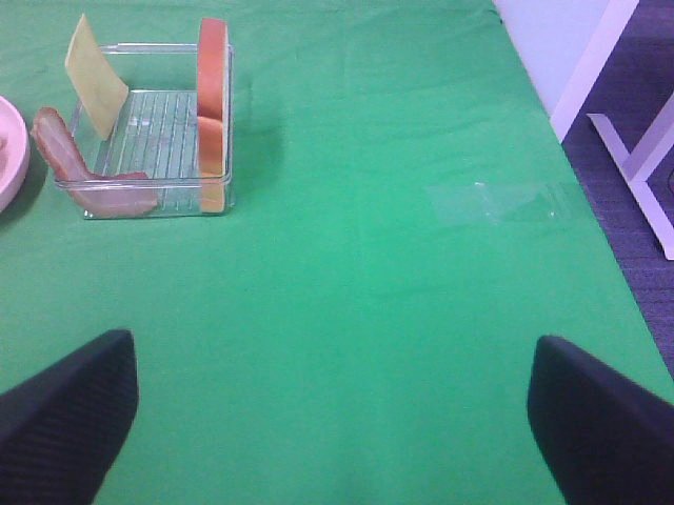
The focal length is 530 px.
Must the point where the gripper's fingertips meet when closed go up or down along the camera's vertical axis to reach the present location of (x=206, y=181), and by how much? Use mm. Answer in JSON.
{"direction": "up", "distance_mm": 72}

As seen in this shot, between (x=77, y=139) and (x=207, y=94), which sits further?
(x=77, y=139)

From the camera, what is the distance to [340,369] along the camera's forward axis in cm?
36.6

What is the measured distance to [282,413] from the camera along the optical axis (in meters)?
0.34

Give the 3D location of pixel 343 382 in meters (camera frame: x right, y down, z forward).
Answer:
(0.005, 0.102, 0.360)

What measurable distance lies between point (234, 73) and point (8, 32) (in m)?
0.26

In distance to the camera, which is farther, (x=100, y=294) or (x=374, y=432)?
(x=100, y=294)

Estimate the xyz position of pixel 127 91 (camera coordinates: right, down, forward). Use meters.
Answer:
(-0.212, -0.145, 0.538)

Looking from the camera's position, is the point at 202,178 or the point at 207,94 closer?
the point at 207,94

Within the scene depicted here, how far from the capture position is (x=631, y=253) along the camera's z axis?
1400 mm

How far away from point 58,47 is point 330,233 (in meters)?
0.39

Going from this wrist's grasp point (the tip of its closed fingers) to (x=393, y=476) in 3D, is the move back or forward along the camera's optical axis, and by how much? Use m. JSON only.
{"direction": "forward", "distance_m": 0.204}

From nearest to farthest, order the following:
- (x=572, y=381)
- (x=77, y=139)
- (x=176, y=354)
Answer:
(x=572, y=381), (x=176, y=354), (x=77, y=139)

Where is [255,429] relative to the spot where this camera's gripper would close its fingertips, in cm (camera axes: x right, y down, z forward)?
(-5.2, 9.4, 21.7)

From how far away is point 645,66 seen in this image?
1.92 meters

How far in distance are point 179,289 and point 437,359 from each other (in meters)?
0.20

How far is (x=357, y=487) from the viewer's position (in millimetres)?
319

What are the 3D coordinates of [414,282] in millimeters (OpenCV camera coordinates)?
(61, 39, 415)

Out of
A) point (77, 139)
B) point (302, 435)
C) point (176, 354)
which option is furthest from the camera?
point (77, 139)

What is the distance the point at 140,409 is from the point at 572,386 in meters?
0.31

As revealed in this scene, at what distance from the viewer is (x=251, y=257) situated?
42.3cm

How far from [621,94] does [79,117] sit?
182.1cm

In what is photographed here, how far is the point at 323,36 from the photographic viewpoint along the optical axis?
63.1cm

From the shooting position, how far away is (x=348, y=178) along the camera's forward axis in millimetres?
484

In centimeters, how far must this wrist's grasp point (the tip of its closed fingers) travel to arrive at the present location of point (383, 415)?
24.5

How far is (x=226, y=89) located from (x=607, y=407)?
339mm

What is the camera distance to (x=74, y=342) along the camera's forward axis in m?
0.37
